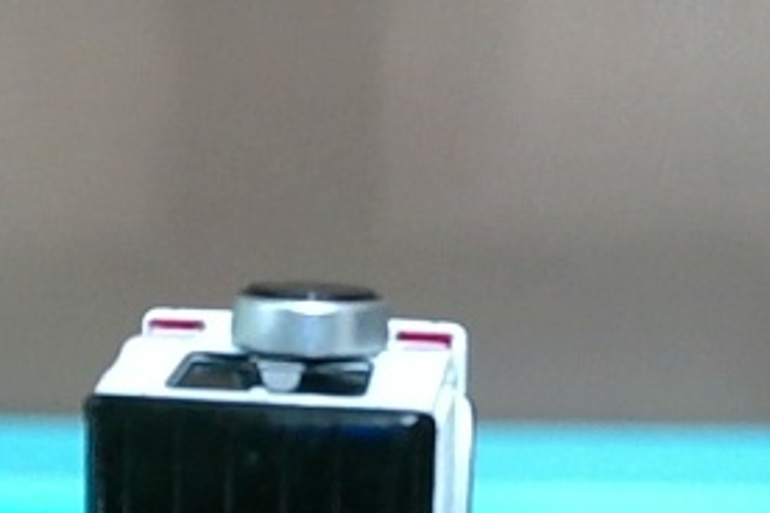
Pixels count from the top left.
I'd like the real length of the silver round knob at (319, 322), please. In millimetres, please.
21 mm.

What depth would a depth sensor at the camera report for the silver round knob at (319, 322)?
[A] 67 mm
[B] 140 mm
B

